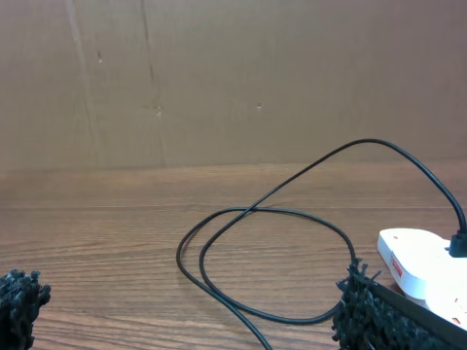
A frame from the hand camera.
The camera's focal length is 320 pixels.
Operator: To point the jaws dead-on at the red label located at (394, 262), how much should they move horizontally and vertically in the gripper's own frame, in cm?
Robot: right: 19.1 cm / down: 12.8 cm
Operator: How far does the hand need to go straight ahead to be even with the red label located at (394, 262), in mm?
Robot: 165 mm
